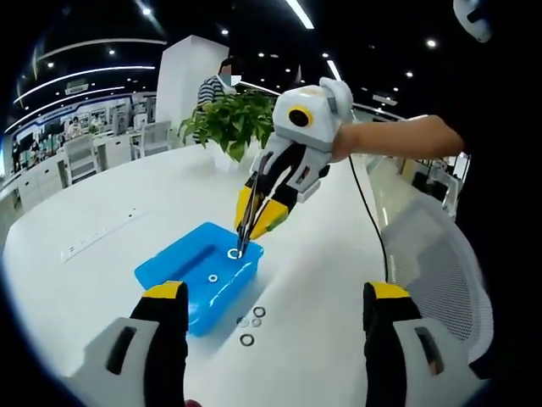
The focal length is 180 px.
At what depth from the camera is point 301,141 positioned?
0.667ft

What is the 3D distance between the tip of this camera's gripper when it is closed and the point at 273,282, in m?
0.17

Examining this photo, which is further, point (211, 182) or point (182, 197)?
point (211, 182)

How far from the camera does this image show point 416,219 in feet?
1.14

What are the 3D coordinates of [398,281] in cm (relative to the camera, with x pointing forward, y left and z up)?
(29.7, -27.0, -16.8)

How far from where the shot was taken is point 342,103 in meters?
0.16

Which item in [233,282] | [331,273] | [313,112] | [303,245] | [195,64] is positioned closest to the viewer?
[313,112]

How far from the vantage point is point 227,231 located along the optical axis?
0.963 ft

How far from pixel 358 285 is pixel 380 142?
0.25 m

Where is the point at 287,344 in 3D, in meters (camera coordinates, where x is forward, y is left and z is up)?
(0.177, -0.016, -0.179)

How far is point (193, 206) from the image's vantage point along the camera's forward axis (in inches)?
17.37

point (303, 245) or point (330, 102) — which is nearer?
point (330, 102)

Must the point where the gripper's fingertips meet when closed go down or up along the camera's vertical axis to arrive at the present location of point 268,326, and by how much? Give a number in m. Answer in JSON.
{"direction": "down", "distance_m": 0.106}

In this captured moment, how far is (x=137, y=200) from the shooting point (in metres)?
0.42

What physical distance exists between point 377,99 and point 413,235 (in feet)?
18.66

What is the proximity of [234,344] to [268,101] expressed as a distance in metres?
0.76

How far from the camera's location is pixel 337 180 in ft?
2.64

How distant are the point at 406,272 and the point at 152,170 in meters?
0.94

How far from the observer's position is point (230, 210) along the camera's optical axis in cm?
45.0

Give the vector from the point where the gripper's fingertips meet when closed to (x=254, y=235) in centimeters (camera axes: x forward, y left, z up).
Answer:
(6.6, 2.5, 2.7)

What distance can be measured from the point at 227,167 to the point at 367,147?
1.921 feet

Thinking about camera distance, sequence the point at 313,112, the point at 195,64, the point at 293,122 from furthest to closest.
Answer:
the point at 195,64 → the point at 293,122 → the point at 313,112

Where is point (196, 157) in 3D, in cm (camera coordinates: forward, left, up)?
(87.1, 42.2, 25.1)

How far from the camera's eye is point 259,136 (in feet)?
2.06

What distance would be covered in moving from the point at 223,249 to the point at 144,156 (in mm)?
2344

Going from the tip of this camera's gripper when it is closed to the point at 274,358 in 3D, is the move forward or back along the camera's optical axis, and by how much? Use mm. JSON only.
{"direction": "forward", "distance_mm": 42}

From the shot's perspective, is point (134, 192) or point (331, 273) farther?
point (134, 192)
